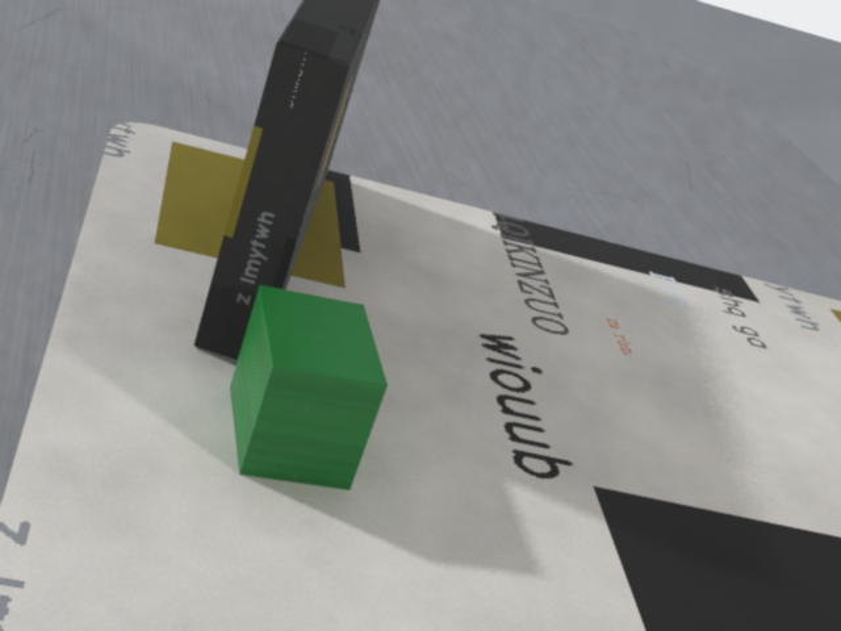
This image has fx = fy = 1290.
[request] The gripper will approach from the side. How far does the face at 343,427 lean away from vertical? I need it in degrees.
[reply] about 0 deg
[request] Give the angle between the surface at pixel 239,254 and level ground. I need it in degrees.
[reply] about 90 deg
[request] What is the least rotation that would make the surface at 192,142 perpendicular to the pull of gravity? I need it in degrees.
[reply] about 1 deg
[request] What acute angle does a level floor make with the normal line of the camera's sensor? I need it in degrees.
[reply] about 26 deg
